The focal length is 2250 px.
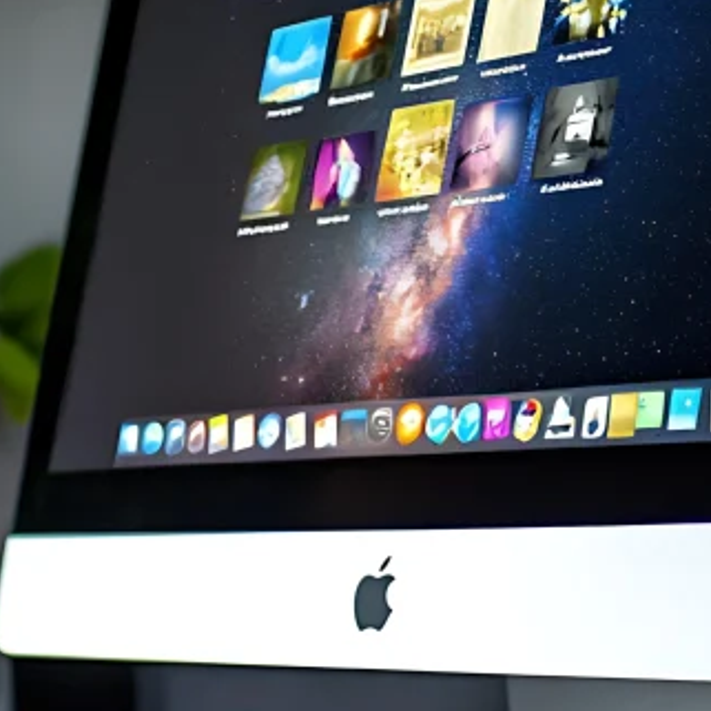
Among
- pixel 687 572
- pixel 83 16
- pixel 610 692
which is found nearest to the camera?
pixel 687 572

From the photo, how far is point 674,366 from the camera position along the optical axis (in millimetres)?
989

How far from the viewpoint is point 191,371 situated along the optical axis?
4.08 feet

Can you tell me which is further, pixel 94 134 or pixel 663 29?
pixel 94 134

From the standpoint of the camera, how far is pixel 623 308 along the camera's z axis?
1.02m

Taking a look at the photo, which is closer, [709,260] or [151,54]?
[709,260]

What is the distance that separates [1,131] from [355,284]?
83 centimetres

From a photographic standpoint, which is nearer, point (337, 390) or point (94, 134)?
point (337, 390)

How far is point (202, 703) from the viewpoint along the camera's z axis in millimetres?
1630

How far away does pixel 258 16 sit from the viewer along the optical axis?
1.27 meters

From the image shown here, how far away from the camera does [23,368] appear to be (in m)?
1.64

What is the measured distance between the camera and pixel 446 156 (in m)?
1.12

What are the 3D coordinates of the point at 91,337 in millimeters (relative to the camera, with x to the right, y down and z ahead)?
(-154, -11, 1323)

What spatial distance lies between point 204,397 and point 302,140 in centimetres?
15

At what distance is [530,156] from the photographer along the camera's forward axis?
108cm

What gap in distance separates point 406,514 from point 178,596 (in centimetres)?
16

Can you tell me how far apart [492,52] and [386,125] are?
0.25ft

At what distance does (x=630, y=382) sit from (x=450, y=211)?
15 centimetres

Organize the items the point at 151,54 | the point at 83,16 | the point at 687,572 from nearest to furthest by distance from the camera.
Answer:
the point at 687,572
the point at 151,54
the point at 83,16

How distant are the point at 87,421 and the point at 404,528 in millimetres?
290

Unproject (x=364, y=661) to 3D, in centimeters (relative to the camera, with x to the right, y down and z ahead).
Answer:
(0, 14, 107)

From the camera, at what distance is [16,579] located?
4.24 feet

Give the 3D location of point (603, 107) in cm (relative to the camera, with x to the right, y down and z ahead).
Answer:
(12, -12, 105)
